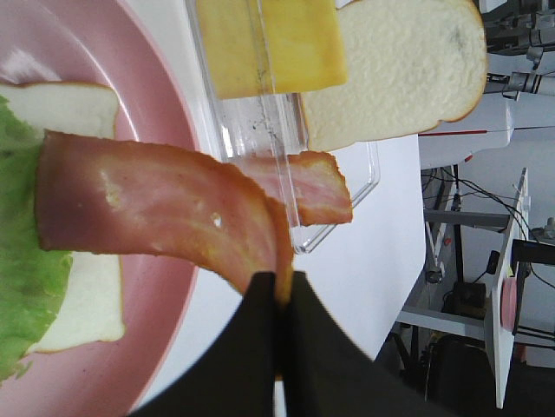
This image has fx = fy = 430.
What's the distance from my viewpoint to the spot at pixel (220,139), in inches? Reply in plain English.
Relative to the camera, the spot at pixel (220,139) sits at a depth of 10.5 in.
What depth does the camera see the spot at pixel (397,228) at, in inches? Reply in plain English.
Looking through the camera, the spot at pixel (397,228) is about 22.1 in away.
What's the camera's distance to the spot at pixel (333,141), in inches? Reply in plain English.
In this image, the depth of the spot at pixel (333,141) is roughly 13.1 in.
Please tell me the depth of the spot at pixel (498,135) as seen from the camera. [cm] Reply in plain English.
The depth of the spot at pixel (498,135) is 157.2 cm.
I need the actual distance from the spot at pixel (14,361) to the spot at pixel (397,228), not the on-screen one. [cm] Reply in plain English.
The estimated distance from the spot at pixel (397,228) to the spot at pixel (14,361) is 48.2 cm.
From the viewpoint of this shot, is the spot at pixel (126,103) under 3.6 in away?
No.
